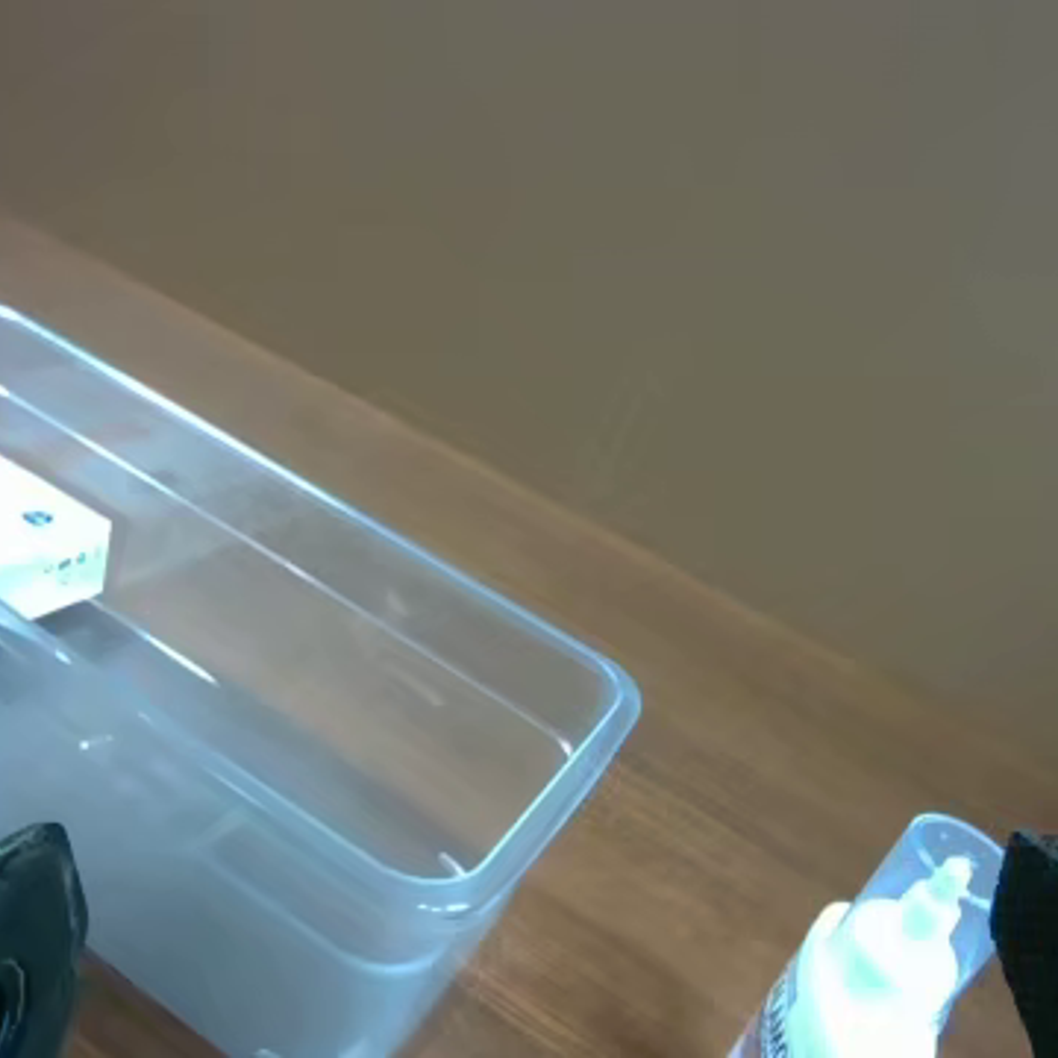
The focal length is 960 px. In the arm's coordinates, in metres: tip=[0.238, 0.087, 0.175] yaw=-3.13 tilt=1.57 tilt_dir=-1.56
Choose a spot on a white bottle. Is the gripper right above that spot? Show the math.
White bottle: pixel (897, 950)
Spot straight below the gripper: below the picture
Error right in the picture ≈ 0.111 m
Error up in the picture ≈ 0.087 m
Picture right, in the arm's axes = (cos(yaw), sin(yaw)) = (cos(-3.13), sin(-3.13)) = (-1.000, -0.012)
Picture up, in the arm's axes = (-sin(yaw), cos(yaw)) = (0.012, -1.000)
Move = error right × picture right + error up × picture up = 0.111 × (-1.000, -0.012) + 0.087 × (0.012, -1.000) = (-0.110, -0.088) m
Goal = tip + move = (0.238, 0.087) + (-0.110, -0.088) = (0.128, -0.001) m
Length of the move = √((-0.110)² + (-0.088)²) = 0.141 m
Lined up (within 0.02 m)? 0.141 ≥ 0.02, so no
